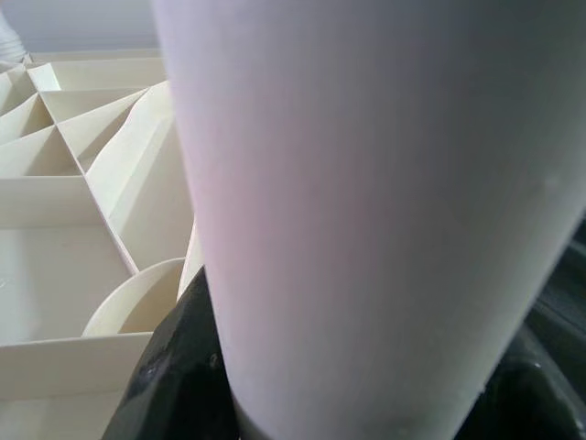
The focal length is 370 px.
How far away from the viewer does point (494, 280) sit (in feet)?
0.17

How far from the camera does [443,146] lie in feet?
0.13

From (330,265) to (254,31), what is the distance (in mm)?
29

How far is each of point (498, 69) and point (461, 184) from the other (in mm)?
13

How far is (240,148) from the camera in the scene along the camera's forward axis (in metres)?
0.04

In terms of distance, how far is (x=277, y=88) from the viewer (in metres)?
0.04

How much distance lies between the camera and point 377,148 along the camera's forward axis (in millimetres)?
41

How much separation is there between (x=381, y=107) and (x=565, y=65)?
20 millimetres

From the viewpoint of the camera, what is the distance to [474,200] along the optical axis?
44mm

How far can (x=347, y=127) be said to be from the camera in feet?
0.13

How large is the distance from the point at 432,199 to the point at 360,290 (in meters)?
0.01

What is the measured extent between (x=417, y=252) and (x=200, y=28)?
0.04 metres

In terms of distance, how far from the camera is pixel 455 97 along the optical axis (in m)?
0.04

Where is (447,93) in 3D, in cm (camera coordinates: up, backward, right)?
(1.3, -3.8, 1.6)

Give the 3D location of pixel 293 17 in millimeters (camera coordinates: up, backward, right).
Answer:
(19, -36, 0)

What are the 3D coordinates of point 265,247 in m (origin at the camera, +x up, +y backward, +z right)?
(-0.004, -0.050, -0.004)

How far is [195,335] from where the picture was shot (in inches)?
2.42
